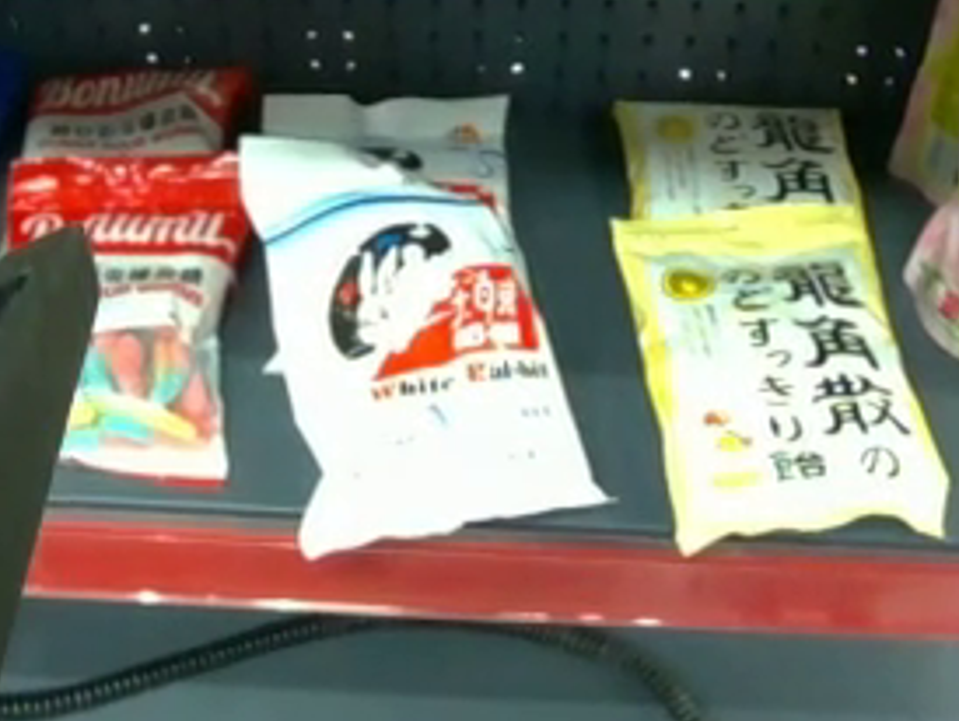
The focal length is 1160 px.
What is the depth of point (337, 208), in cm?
49.5
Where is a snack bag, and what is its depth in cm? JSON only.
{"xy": [411, 334], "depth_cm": 48.4}
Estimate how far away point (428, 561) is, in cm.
46.8
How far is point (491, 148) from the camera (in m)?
0.59
